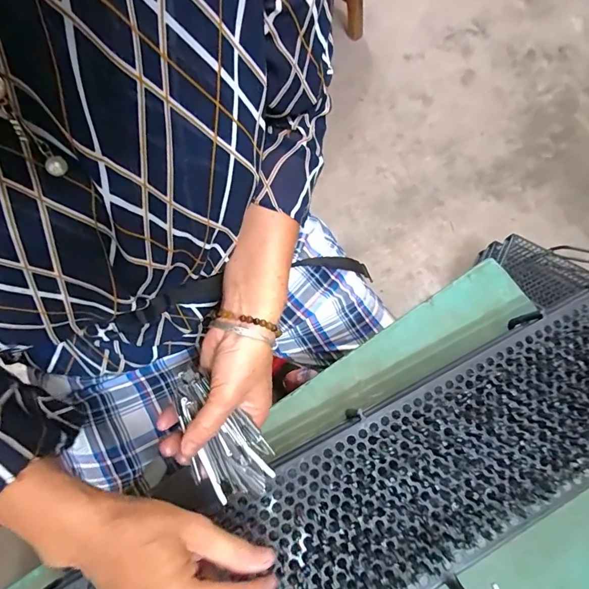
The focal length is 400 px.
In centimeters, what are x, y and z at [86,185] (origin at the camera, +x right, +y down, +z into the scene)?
(-11.7, -6.1, 22.2)

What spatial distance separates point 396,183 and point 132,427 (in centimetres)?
106.0

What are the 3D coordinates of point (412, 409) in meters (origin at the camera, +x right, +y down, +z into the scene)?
(0.108, 0.105, 0.361)

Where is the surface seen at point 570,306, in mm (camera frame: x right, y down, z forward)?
(277, 12, 398)

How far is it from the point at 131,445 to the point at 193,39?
0.409m

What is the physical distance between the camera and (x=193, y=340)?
16.49 inches

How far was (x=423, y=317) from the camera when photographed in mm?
458

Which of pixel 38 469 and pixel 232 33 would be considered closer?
pixel 232 33

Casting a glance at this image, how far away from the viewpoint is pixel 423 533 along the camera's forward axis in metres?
0.332

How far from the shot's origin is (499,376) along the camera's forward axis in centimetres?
37.0

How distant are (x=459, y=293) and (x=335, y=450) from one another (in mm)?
243

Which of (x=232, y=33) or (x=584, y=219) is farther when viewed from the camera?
(x=584, y=219)

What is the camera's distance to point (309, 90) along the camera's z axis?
307 millimetres

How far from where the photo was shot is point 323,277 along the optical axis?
52.0 cm

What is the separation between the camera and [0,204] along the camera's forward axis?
20.4 centimetres

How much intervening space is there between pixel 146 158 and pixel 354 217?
1.031 m

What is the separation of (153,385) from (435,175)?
1107mm

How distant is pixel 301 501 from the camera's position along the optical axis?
33.5cm

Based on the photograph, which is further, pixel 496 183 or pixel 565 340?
pixel 496 183

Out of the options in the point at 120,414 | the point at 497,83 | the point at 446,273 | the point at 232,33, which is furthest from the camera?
the point at 497,83

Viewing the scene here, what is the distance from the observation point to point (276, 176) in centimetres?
34.7

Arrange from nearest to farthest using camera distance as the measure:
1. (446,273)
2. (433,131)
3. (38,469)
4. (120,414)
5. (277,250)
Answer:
(38,469)
(277,250)
(120,414)
(446,273)
(433,131)

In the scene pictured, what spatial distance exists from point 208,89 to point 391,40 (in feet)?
5.210
